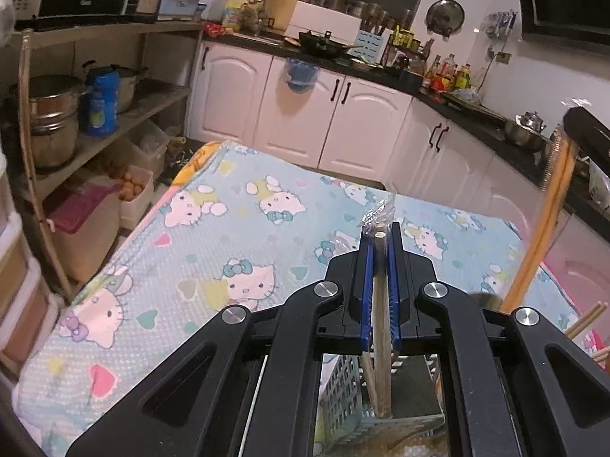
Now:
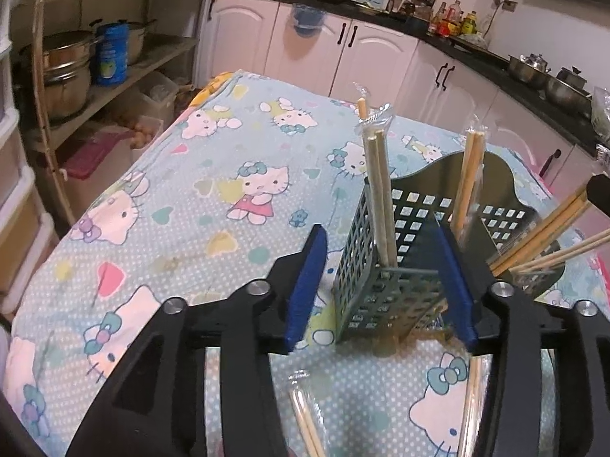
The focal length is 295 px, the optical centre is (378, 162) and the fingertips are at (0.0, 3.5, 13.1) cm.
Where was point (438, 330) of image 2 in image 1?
[427, 439]
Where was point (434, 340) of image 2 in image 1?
[421, 446]
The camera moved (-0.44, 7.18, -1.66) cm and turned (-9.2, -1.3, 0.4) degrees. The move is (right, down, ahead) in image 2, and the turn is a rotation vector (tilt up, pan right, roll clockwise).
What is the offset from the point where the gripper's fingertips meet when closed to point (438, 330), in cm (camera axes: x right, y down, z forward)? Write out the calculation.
In image 1: (427, 439)
Lens distortion: too large to triangulate
Depth ≈ 23.7 cm
Right of the camera ≈ 5.5 cm
Down from the camera ≈ 15.6 cm
Offset = (right, down, depth) - fingertips = (5.5, 15.6, 23.7) - (0.0, 3.5, 13.1) = (5.5, 12.1, 10.6) cm
If I closed now, would that point be between the fingertips? no
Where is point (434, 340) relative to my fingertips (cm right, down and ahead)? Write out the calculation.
In image 1: (421, 446)
Lens distortion: too large to triangulate
Depth ≈ 23.5 cm
Right of the camera ≈ 5.1 cm
Down from the camera ≈ 16.6 cm
Offset = (right, down, depth) - fingertips = (5.1, 16.6, 23.5) - (0.0, 3.5, 13.1) = (5.1, 13.1, 10.4) cm
If I closed now, would that point be between the fingertips? no
